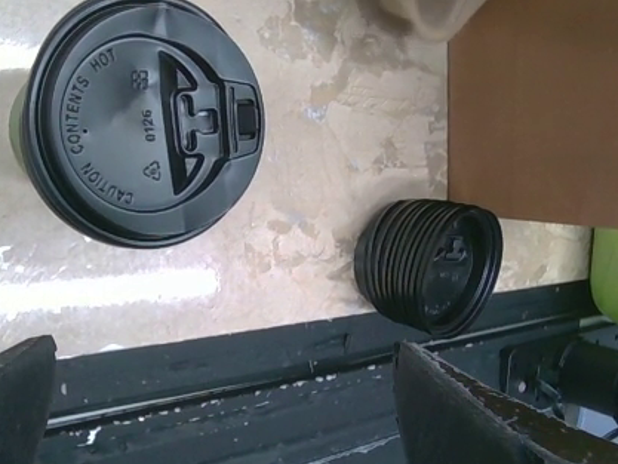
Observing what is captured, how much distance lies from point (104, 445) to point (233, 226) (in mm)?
149

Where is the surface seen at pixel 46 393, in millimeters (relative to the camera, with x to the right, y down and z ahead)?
(-64, 39, 134)

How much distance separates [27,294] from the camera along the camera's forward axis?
0.930ft

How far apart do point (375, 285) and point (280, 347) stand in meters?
0.078

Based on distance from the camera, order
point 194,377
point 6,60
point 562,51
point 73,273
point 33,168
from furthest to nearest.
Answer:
point 562,51, point 194,377, point 73,273, point 6,60, point 33,168

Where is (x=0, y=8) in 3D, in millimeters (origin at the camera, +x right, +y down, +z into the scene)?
(-146, -106, 263)

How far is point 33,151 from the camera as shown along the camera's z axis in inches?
7.00

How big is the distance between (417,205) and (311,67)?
117 millimetres

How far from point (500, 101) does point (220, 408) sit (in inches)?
11.38

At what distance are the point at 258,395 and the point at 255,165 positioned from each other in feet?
0.689

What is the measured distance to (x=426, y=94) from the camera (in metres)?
0.445

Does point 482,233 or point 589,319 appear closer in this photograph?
point 482,233

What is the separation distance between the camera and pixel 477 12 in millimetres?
430

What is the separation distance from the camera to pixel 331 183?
399mm

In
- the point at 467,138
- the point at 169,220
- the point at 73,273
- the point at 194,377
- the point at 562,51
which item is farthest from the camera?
the point at 467,138

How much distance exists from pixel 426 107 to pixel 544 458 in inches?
15.49

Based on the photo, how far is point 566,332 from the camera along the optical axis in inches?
23.52

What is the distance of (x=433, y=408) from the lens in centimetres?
11.8

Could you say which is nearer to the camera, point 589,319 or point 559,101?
point 559,101

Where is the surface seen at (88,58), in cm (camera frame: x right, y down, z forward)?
(-7.0, -5.5, 17.8)

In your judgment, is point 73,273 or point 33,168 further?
point 73,273

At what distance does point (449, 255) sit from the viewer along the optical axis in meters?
0.402

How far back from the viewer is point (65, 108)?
17.7cm
